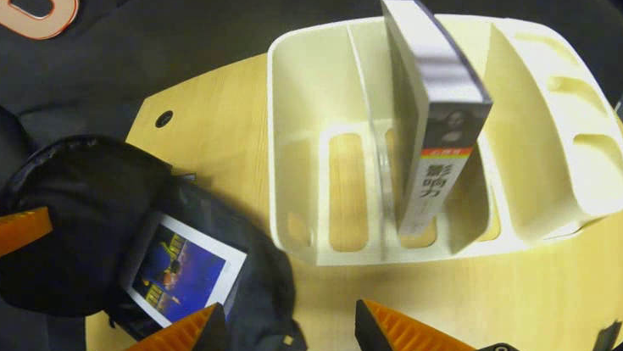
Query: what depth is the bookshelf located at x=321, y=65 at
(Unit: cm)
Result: 29.1 cm
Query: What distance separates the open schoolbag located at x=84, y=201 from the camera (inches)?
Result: 8.4 in
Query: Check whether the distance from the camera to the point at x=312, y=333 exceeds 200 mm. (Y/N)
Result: Y
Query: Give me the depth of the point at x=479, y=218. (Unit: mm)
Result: 186 mm
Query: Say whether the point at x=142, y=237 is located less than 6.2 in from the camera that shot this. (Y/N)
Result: N
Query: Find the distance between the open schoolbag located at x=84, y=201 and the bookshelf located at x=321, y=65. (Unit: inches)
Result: 12.3 in
